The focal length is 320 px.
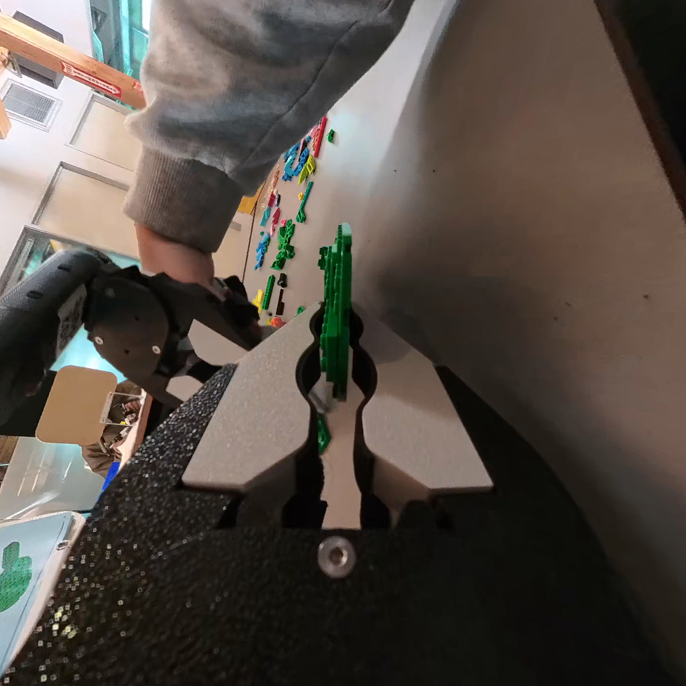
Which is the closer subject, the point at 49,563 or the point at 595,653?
the point at 595,653

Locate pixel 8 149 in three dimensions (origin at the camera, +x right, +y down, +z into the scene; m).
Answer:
(-3.721, -2.156, 3.358)

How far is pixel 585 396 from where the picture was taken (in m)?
0.092

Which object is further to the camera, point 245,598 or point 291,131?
point 291,131

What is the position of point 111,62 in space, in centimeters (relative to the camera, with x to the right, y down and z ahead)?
(-315.4, -381.4, 411.8)

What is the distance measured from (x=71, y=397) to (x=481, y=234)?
1.837 m

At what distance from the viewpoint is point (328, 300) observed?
0.110 meters

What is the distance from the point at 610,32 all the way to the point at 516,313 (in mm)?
97

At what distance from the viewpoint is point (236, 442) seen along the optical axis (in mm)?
72

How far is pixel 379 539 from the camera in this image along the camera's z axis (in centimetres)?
5.3

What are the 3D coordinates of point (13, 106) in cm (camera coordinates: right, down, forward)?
(-380.1, -273.0, 346.6)

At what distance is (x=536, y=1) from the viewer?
0.134 m

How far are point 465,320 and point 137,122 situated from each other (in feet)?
0.734

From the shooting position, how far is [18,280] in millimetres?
3202

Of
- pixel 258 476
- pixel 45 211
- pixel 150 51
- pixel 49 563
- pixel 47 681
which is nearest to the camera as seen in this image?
pixel 47 681

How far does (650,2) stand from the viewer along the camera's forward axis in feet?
0.321

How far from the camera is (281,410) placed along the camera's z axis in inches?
3.15

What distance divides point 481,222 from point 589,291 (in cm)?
5.7

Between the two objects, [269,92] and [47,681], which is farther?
[269,92]

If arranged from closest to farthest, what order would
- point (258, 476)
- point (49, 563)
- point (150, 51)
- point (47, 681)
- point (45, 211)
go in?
point (47, 681), point (258, 476), point (150, 51), point (49, 563), point (45, 211)

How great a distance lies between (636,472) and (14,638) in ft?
1.747

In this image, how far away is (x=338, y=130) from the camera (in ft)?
1.066

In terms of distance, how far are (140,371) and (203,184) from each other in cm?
13.6
